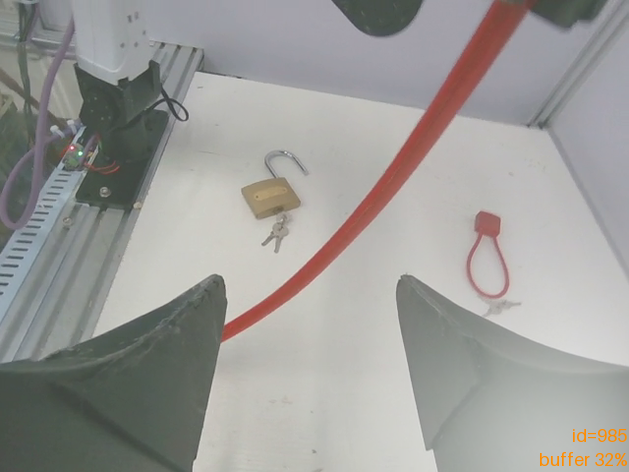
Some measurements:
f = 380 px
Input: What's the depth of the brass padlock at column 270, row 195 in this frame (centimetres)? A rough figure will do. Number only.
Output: 52
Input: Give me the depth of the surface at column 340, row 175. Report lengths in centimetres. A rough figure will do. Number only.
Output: 59
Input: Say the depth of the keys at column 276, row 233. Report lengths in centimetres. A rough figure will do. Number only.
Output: 50
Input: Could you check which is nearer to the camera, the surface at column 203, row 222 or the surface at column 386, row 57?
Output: surface at column 203, row 222
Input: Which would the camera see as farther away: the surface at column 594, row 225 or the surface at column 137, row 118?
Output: surface at column 594, row 225
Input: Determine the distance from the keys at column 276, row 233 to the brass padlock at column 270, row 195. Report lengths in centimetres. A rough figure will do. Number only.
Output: 6
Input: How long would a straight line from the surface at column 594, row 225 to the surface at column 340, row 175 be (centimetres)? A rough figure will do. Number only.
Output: 43
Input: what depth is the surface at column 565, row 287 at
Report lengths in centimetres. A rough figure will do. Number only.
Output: 53
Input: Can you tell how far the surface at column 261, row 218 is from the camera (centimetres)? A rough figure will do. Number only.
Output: 51
